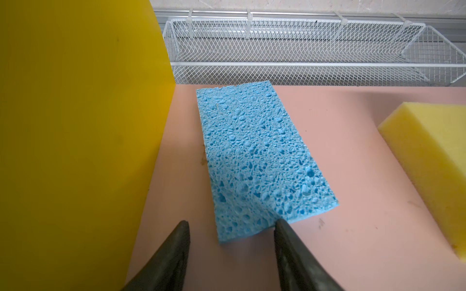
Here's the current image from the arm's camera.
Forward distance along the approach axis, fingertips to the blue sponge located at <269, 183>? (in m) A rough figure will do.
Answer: 0.02 m
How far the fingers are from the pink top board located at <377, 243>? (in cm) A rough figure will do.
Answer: 9 cm
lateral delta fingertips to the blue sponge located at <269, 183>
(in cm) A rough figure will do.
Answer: right by 2 cm
